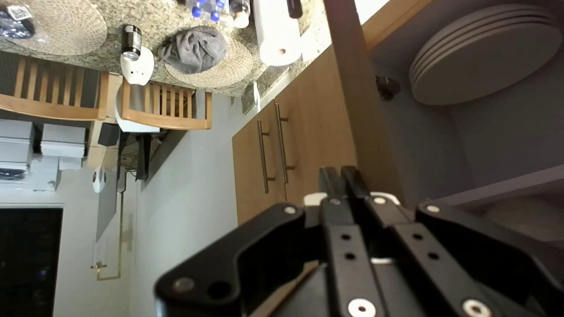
Input: The gray cloth located at 196,48 and the point at 122,247: which of them is farther from the lens?
Output: the point at 122,247
Input: How far does the round woven placemat located at 239,63 lie from the point of view of this shot? (in feet)
Output: ~4.7 feet
Input: Compute the depth of the point at 177,149 in camera coordinates. (in feet)
Output: ~9.1 feet
Input: Is the point at 512,41 in front of the point at 69,151, as seen from the camera? Answer yes or no.
Output: yes
Input: how far away is the point at 98,92 from the camera in this shot
(in feet)
Output: ~5.4 feet
